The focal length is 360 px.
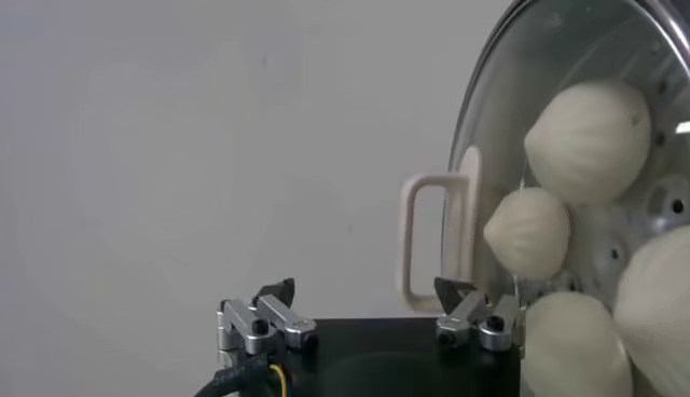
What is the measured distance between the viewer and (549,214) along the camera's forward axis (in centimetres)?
26.6

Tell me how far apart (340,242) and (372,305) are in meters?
0.10

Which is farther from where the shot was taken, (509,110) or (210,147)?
(210,147)

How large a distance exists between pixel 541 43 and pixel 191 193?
46.7 centimetres

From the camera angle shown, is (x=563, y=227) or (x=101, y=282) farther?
(x=101, y=282)

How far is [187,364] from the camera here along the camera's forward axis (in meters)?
0.54

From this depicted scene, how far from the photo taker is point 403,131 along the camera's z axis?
1.640 ft

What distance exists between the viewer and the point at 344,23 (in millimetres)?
497

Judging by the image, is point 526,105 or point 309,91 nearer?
point 526,105

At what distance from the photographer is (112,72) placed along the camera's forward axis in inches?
20.23

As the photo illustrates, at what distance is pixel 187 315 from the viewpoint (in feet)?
1.75

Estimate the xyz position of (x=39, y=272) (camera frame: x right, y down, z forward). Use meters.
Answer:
(-0.476, 0.108, 0.539)

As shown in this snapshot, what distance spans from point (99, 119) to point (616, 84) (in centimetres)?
61.4

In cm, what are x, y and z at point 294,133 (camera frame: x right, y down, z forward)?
(-7.6, -9.8, 50.6)

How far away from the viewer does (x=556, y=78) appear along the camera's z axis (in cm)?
25.7

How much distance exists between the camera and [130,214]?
0.53 meters

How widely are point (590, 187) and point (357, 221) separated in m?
0.33
